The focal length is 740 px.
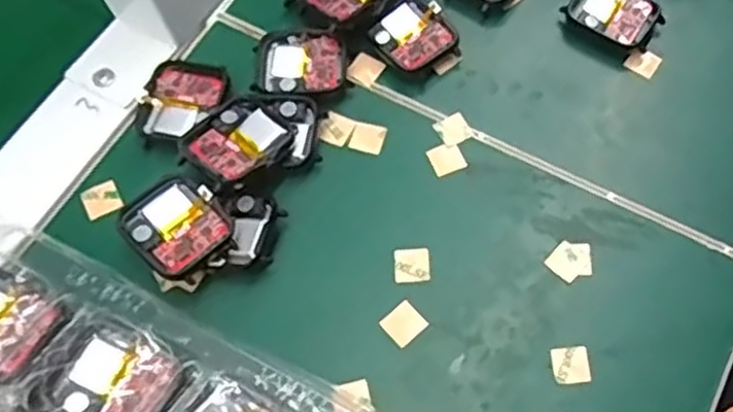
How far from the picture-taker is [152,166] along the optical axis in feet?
1.206

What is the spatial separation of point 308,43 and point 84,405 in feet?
0.629

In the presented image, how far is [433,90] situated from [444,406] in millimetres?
156

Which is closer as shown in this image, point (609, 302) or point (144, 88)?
point (609, 302)

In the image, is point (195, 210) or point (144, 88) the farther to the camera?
point (144, 88)

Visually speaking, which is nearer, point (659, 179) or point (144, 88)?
point (659, 179)

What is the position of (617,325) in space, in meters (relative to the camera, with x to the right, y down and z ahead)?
(0.109, 0.052, 0.309)

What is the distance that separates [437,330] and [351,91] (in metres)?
0.128

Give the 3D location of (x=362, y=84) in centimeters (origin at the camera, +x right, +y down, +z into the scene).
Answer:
(0.0, -6.0, 37.6)

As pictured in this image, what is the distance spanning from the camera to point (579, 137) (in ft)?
1.156

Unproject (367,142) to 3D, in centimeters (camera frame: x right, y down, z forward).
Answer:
(0.2, -3.0, 36.1)

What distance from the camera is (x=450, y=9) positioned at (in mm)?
386

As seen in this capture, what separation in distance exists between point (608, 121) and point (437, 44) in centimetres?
9.4

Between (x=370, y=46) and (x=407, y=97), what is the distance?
0.032 m

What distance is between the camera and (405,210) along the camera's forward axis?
34.5cm

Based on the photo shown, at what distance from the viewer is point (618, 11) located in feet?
1.216

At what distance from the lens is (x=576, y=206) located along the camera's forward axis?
13.14 inches

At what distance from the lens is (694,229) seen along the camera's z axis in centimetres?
32.4

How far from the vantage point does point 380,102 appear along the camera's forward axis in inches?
14.57

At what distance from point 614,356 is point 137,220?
0.700 ft

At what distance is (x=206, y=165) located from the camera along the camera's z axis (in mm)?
343
